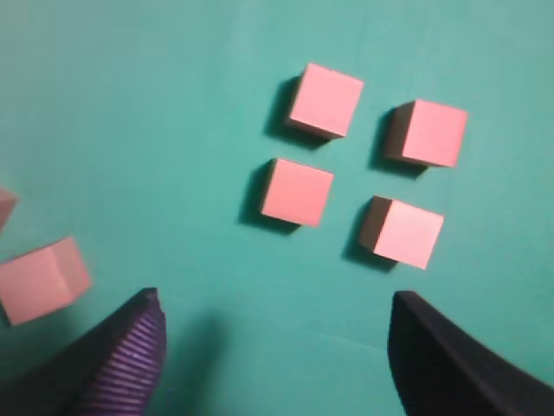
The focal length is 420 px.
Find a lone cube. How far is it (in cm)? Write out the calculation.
Location: (41, 278)
Opposite edges: (30, 251), (53, 310)
Size in the image = sqrt((53 - 30)^2 + (310 - 251)^2) = 63 px
Actual size: about 3.1 cm
Depth = focal length * actual size / size in the image = 420 * 3.1 / 63 = 20.7 cm
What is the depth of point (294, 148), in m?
0.242
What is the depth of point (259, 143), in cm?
24.0
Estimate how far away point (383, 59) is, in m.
0.247
